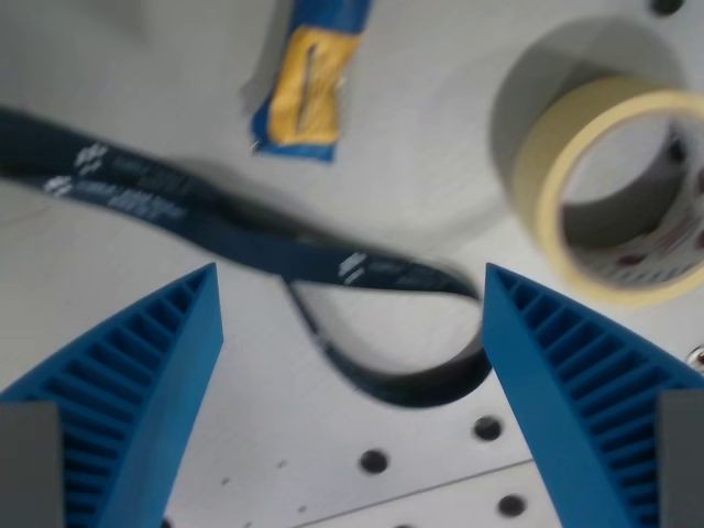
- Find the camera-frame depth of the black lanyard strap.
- 32.0 cm or so.
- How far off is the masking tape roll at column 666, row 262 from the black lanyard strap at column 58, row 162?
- About 29.3 cm, straight-line.
